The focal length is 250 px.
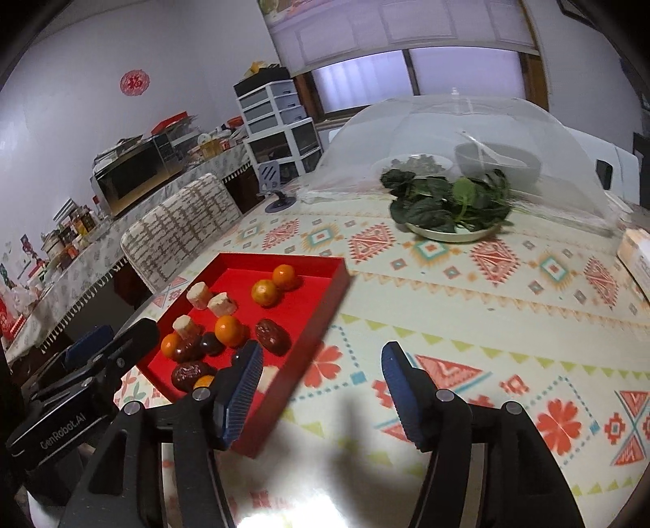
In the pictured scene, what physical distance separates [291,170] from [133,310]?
136.5 centimetres

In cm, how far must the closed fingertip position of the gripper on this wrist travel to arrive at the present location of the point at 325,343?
12.0

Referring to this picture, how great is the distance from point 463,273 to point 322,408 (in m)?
0.214

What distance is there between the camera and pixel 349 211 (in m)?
0.452

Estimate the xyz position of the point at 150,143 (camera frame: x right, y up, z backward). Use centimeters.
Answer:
(-91.6, 74.2, -96.1)

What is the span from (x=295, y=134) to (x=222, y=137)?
53.6cm

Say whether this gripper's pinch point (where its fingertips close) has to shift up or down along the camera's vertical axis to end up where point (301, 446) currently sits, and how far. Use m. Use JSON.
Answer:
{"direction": "down", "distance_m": 0.098}

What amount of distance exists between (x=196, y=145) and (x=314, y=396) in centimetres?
173.3

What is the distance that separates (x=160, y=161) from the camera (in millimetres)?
1046

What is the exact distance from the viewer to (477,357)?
0.183 meters

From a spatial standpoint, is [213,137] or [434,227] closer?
[434,227]

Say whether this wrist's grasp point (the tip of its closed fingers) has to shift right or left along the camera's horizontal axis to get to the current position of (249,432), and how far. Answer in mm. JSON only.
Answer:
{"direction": "left", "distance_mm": 57}

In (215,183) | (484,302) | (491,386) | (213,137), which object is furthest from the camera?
(213,137)

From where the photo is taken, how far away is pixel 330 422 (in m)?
0.182

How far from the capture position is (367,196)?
481mm

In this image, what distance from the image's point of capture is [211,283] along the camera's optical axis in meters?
0.382

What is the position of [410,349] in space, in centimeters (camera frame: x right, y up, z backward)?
(8.2, -6.3, -21.3)

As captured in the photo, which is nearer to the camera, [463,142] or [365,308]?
[365,308]

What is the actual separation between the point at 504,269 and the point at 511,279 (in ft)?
0.060

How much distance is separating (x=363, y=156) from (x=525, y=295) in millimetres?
410

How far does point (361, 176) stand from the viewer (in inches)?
18.93

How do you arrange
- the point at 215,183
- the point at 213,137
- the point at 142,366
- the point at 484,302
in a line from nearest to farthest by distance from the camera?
1. the point at 484,302
2. the point at 142,366
3. the point at 215,183
4. the point at 213,137

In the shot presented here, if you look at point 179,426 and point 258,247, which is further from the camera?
point 258,247

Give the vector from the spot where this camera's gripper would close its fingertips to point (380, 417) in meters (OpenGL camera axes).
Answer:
(0.046, -0.072, -0.044)

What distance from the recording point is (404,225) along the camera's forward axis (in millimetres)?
368

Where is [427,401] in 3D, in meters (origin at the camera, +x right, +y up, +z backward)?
(0.032, -0.036, -0.064)

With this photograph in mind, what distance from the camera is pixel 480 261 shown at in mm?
264
